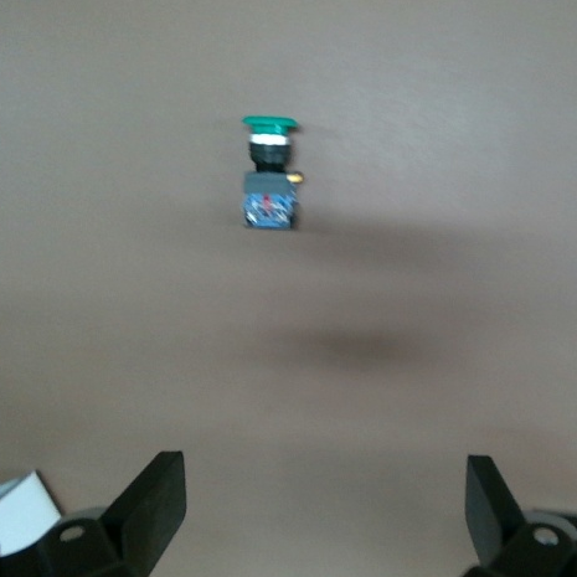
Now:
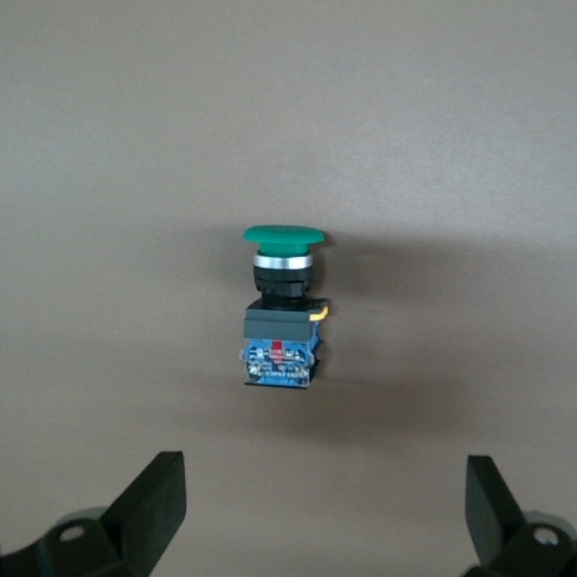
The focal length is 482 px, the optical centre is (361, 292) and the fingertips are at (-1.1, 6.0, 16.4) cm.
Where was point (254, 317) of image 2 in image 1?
[250, 179]
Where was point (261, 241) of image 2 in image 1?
[253, 124]
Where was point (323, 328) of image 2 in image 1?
[297, 193]
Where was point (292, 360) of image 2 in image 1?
[277, 209]
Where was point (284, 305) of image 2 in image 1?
[271, 170]
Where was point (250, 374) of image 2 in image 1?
[247, 219]
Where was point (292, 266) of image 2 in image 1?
[276, 142]
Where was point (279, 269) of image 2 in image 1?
[267, 145]
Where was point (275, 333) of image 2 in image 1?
[265, 190]
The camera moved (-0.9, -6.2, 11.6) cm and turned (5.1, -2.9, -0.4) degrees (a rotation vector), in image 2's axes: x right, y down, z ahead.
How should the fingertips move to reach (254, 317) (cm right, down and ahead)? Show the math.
Match in image 1: (250, 179)
Lens distortion: small
Corrected for the turn = (250, 179) rotated by (-5.1, 2.9, 0.4) degrees = (278, 224)
Shift in y = 224 − 317 = -93 px
Pixels from centre = 224 − 292 = -68 px
Depth = (focal length × move down − pixels from centre × move ahead) ÷ shift = (482 × (-6.2) − (-68) × 11.6) ÷ (-93) = (-2988.4 − (-788.8)) ÷ (-93) = -2199.6 ÷ (-93) = 23.7 cm
Right of the camera = (x − centre x) × depth ÷ focal length = (254 − 361) × 23.7 ÷ 482 = -5.3 cm
Down from the camera = (y − centre y) × depth ÷ focal length = (317 − 292) × 23.7 ÷ 482 = 1.2 cm
From the fingertips = (right, down, depth) − fingertips = (-5.3, 1.2, 23.7) − (-1.1, 6.0, 16.4) = (-4.2, -4.8, 7.3) cm
Would closing now pinch that exact spot? no
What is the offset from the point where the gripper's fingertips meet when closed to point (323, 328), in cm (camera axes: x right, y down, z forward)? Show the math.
Match in image 1: (297, 193)
Lens distortion: small
Corrected for the turn = (297, 193) rotated by (-5.1, 2.9, 0.4) degrees = (323, 237)
Shift in y = 237 − 328 = -91 px
Pixels from centre = 237 − 292 = -55 px
Depth = (focal length × move down − pixels from centre × move ahead) ÷ shift = (482 × (-6.2) − (-55) × 11.6) ÷ (-91) = (-2988.4 − (-638)) ÷ (-91) = -2350.4 ÷ (-91) = 25.8 cm
Right of the camera = (x − centre x) × depth ÷ focal length = (323 − 361) × 25.8 ÷ 482 = -2.0 cm
Down from the camera = (y − centre y) × depth ÷ focal length = (328 − 292) × 25.8 ÷ 482 = 1.9 cm
From the fingertips = (right, down, depth) − fingertips = (-2.0, 1.9, 25.8) − (-1.1, 6.0, 16.4) = (-0.9, -4.1, 9.4) cm
Would closing now pinch that exact spot? no
